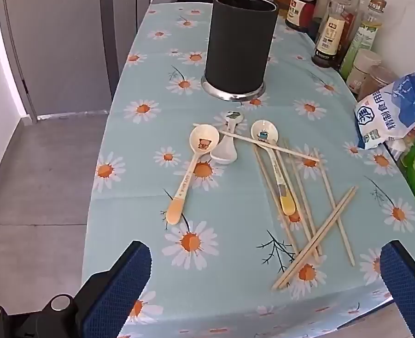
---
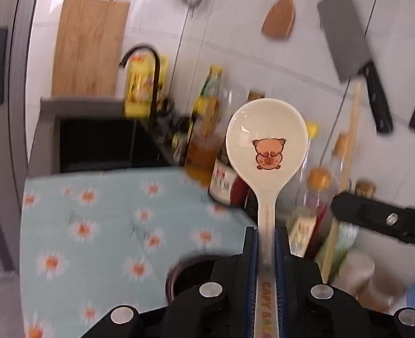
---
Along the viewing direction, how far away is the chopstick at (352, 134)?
~0.446 meters
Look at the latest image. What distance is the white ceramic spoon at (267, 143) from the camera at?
~0.139 meters
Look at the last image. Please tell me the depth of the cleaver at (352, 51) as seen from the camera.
~0.415 meters
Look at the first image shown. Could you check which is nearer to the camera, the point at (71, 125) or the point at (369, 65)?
the point at (369, 65)
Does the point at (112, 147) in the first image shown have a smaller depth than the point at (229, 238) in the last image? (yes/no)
yes
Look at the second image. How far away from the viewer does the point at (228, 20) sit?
~0.766 meters
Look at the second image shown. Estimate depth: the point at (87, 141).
~0.996 meters
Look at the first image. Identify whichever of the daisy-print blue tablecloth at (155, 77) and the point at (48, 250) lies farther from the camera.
the point at (48, 250)
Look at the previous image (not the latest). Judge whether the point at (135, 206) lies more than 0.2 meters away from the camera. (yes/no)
yes
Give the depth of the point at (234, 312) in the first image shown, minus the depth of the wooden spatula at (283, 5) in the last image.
-0.289 meters
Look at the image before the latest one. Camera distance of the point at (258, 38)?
~0.403 meters
